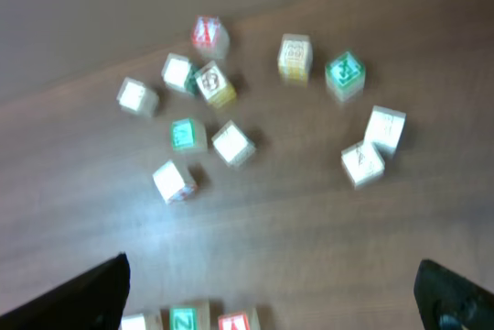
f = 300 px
1. For alignment with the green-faced cube at (345, 69), what lateral step should the arm take? (Unit: m) A rough figure will do.
right: 0.07
2. how much further does the gripper need to advance to be level with the plain whitish cube at (388, 119)
(Unit: m) A rough figure will do. Digits only.
0.20
3. Going 0.6 meters along the direction the fingers point: short of the stray cube at (138, 99) still? Answer yes or no.
No.
4. how far left-right is the stray cube at (138, 99) relative to the hand
(Unit: m) A rough figure will do.
left: 0.16
